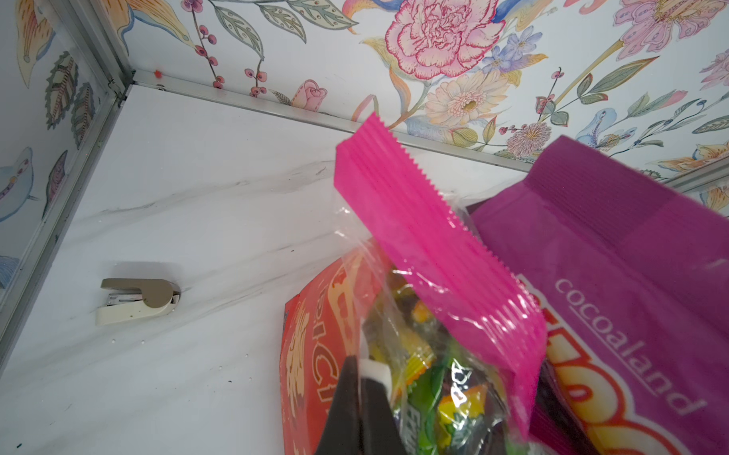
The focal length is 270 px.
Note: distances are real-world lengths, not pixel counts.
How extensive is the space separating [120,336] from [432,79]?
0.504 metres

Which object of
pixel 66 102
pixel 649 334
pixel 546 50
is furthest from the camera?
pixel 546 50

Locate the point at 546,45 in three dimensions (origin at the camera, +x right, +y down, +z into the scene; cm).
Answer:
(26.5, -25.0, 39.1)

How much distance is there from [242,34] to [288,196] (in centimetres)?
21.1

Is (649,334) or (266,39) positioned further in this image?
(266,39)

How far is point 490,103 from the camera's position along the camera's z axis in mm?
474

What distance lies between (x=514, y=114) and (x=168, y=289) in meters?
0.588

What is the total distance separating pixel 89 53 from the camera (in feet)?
1.099

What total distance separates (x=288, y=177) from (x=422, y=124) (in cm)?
27.4

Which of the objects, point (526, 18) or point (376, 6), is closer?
point (376, 6)

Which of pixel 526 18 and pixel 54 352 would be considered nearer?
pixel 54 352

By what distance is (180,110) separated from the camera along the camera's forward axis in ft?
1.221

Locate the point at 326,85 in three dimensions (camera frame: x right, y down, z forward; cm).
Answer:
(-6.2, -21.3, 42.3)

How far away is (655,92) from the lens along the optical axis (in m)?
0.476

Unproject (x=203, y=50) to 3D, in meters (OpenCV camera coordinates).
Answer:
(-0.226, -0.234, 0.367)

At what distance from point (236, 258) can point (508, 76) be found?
1.577ft

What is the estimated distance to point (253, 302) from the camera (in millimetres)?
315

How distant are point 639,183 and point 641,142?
0.733 meters

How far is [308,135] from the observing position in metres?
0.422

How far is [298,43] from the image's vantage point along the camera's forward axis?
365 millimetres

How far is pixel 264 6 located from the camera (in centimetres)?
32.5

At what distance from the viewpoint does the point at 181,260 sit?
12.05 inches

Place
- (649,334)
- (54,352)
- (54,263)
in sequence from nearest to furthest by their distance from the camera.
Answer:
(649,334) → (54,352) → (54,263)
